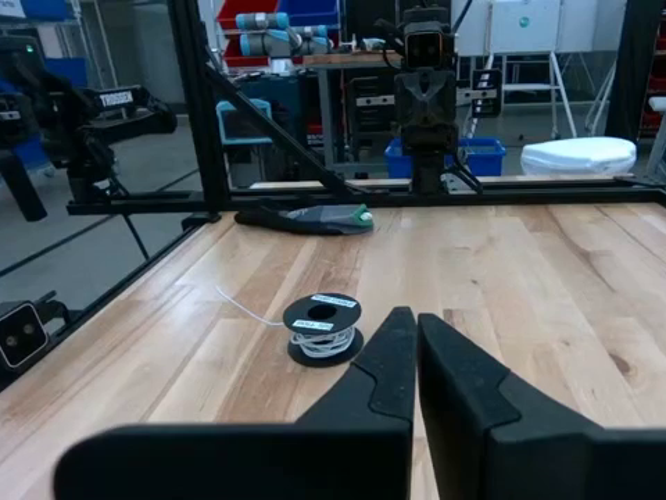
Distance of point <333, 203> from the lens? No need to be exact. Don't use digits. Seven hundred fifty-six millimetres
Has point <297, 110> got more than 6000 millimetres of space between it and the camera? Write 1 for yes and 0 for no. 0
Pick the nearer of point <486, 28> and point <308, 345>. Point <308, 345>
